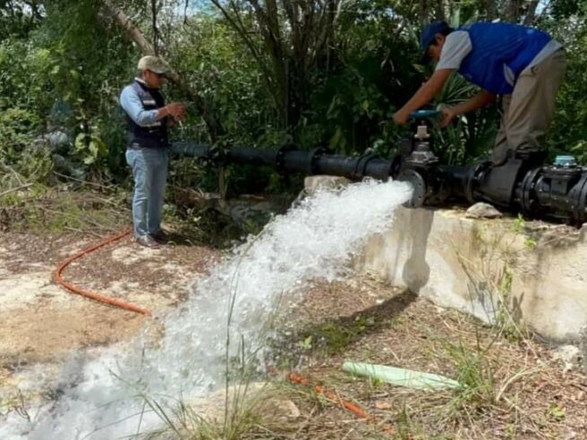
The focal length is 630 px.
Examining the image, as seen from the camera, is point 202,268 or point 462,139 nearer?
point 202,268

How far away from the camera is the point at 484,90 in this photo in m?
3.99

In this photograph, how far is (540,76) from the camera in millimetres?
3535

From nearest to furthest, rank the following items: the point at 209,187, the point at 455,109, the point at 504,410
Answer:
the point at 504,410, the point at 455,109, the point at 209,187

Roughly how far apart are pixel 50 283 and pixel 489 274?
2316 millimetres

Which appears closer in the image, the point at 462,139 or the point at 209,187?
the point at 462,139

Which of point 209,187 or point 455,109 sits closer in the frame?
point 455,109

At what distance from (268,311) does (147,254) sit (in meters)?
0.65

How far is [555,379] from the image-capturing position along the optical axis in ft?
9.05

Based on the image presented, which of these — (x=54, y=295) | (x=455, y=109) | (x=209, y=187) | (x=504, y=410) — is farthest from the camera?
(x=209, y=187)

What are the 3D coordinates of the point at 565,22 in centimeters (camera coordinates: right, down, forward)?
(262, -190, 613)

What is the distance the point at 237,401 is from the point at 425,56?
9.11 feet

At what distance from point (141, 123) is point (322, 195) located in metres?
1.36

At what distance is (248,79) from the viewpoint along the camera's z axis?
19.1 feet

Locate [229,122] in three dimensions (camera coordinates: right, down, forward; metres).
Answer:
(-0.56, -0.85, 5.47)

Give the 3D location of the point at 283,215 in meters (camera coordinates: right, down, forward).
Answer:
(-0.08, -0.03, 4.65)

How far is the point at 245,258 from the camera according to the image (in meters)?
3.40

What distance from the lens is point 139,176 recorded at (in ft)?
14.5

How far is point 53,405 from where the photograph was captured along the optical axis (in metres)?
1.27

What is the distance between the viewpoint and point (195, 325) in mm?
2586

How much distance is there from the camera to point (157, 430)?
76.7 inches

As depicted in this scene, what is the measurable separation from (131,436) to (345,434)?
2.69 ft

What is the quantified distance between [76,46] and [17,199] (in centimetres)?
239
